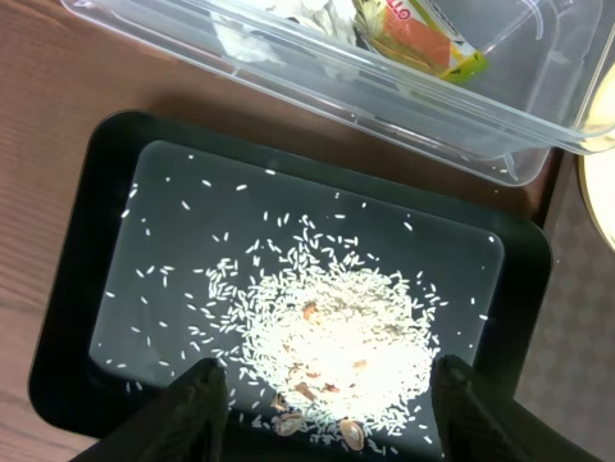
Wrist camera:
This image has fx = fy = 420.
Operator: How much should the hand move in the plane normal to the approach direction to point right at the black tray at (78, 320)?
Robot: Left 6.1in; down 3.7in.
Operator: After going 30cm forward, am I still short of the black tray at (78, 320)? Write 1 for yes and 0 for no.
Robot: 0
